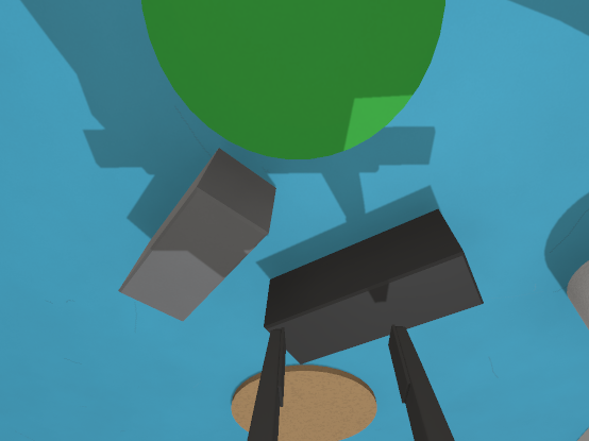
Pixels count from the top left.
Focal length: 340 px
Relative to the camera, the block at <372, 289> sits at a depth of 134 mm.
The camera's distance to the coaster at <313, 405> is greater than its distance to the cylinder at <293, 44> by 177 mm.
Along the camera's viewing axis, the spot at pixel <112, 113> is 129 mm out.
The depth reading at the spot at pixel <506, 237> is 156 mm.
